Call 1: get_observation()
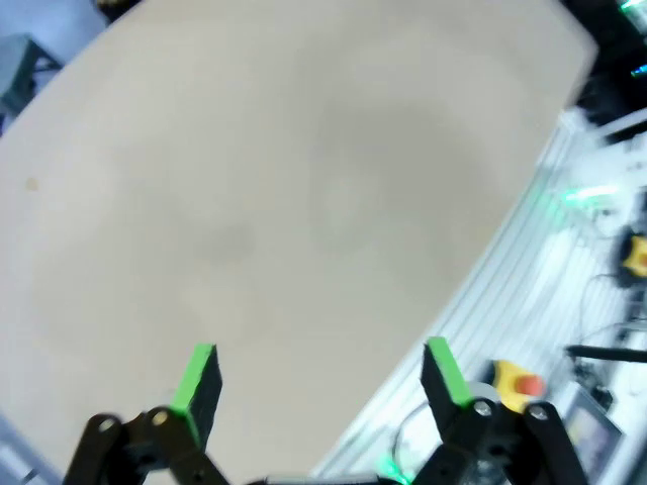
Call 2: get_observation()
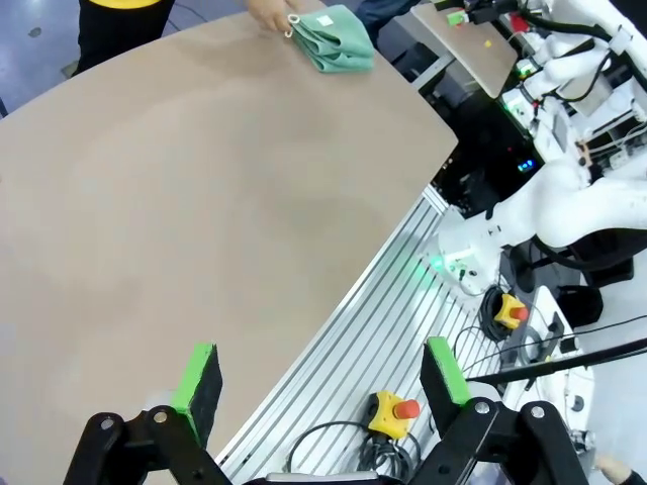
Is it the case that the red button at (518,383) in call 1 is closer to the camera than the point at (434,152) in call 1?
no
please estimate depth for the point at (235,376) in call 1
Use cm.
38.0 centimetres from the camera.
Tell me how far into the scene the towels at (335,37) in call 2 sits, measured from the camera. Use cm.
Maybe 78.1 centimetres.
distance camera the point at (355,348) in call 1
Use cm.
The camera is 41.1 centimetres from the point at (355,348) in call 1.
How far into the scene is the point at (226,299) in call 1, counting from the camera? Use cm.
38.7 centimetres, roughly.
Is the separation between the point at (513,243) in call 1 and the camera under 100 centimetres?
yes
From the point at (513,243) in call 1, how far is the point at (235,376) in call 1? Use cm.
About 54.0 centimetres, straight-line.
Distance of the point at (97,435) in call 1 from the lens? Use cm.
Close to 8.0 centimetres.
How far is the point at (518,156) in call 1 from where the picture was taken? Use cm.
I'd estimate 48.6 centimetres.
